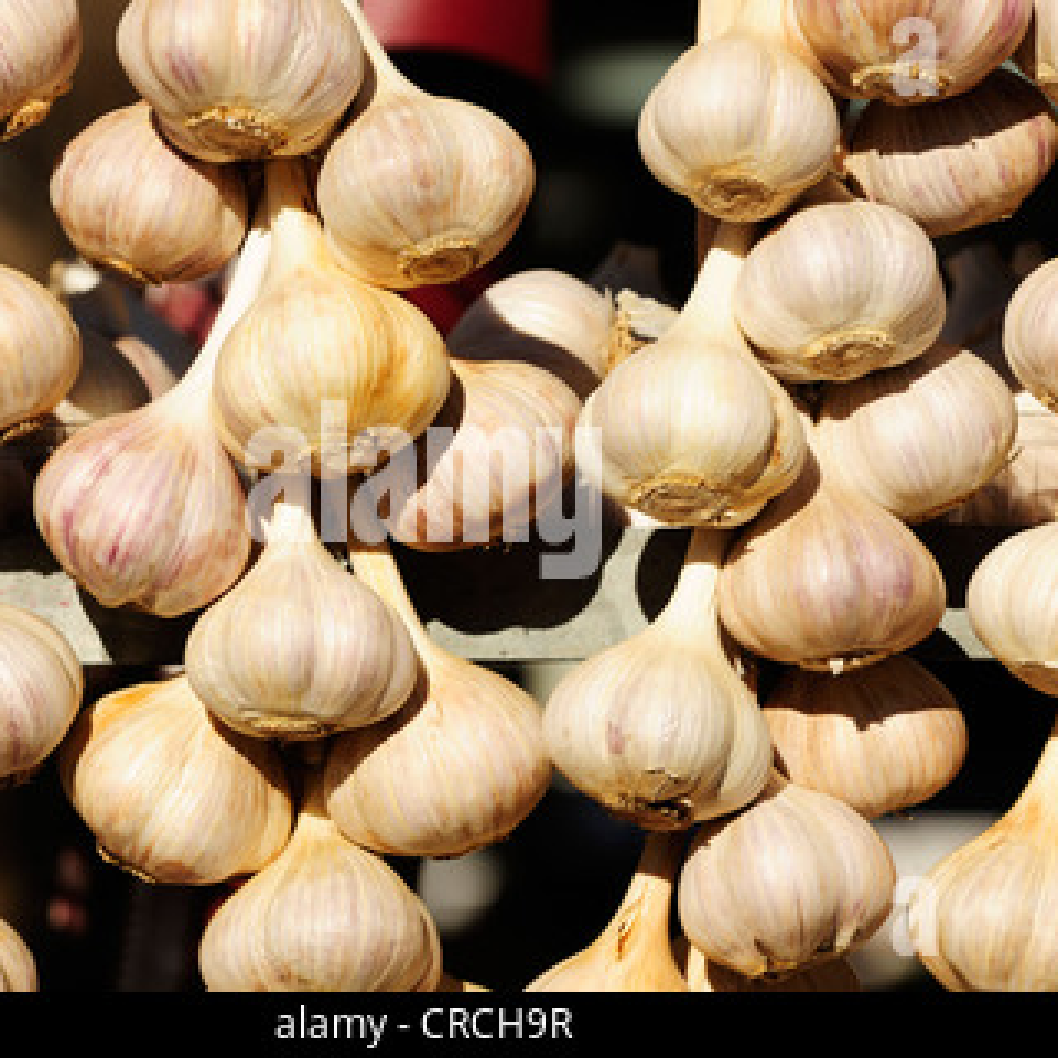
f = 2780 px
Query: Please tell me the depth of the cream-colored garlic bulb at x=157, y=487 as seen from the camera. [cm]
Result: 65.6 cm
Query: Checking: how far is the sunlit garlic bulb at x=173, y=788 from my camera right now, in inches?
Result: 26.2 in
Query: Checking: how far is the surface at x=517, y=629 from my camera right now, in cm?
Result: 71.3 cm
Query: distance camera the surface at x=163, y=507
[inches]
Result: 25.8 in
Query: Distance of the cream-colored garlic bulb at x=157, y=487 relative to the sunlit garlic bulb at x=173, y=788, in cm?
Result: 7.3 cm
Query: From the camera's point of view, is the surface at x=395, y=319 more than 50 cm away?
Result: yes
